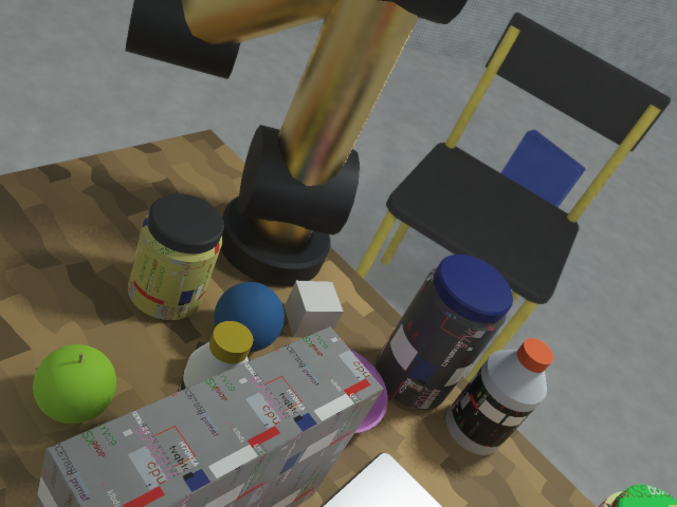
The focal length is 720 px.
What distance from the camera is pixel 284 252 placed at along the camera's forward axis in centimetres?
77.0

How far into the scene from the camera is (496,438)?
69.4 cm

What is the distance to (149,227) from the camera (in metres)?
0.635

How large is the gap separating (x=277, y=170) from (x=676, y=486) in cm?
179.9

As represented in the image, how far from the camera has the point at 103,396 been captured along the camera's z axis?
562mm

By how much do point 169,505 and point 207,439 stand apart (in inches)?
1.88

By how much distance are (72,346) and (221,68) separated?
306 millimetres

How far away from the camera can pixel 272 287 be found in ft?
2.547

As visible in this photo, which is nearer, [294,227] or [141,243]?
[141,243]

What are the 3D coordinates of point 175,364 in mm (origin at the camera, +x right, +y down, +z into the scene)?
(-150, 102, 659)

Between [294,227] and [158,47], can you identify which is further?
[294,227]

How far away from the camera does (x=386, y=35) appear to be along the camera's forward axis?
0.594 metres

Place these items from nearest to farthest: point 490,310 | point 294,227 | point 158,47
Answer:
point 490,310 < point 158,47 < point 294,227

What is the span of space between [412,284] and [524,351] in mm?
1586

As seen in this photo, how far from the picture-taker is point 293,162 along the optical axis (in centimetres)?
70.0

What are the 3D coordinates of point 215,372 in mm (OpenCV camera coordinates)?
(-91, 88, 532)

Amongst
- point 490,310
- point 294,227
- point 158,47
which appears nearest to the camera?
point 490,310

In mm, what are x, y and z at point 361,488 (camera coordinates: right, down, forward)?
(20, 202, 622)

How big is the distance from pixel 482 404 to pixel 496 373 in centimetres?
3.5

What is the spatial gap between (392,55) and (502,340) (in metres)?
1.226

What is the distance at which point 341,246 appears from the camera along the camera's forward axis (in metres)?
2.246

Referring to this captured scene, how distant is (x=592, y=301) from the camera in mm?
2524
